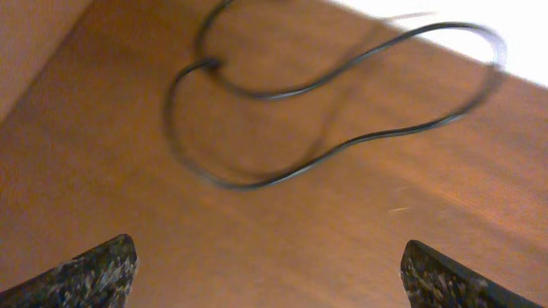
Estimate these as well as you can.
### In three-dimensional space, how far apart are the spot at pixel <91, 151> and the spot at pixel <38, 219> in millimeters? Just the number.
79

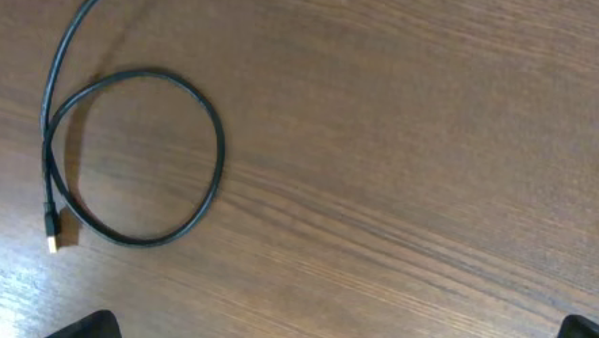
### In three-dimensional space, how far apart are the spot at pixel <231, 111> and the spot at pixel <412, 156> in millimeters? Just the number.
145

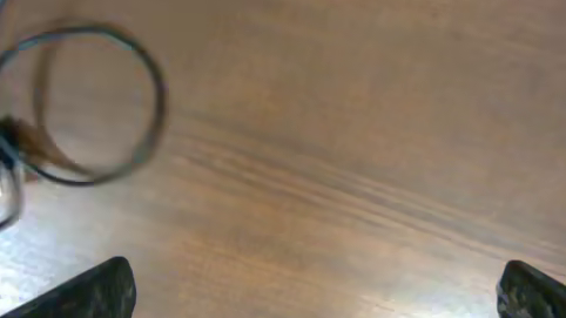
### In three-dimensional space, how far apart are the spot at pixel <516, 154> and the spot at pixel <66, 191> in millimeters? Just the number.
401

